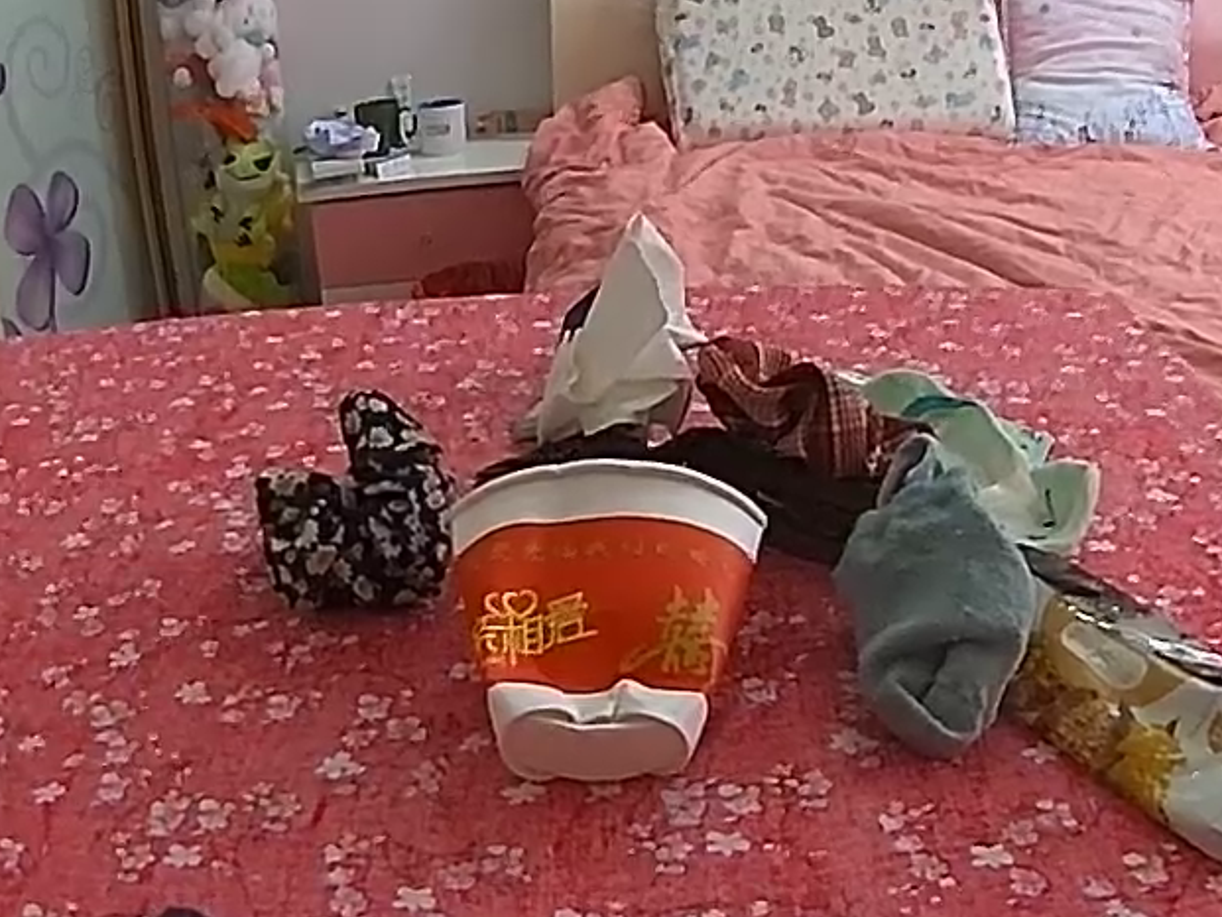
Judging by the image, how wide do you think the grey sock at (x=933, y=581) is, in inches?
roughly 2.2 in
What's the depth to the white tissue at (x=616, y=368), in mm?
The white tissue at (x=616, y=368) sits about 404 mm away.
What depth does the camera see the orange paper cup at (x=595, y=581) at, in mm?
Somewhere near 333 mm.
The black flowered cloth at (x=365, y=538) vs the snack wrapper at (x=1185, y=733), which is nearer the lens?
the snack wrapper
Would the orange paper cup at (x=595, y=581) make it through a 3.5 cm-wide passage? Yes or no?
no
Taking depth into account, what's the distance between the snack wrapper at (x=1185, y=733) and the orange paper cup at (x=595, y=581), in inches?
They're about 6.7 in apart.
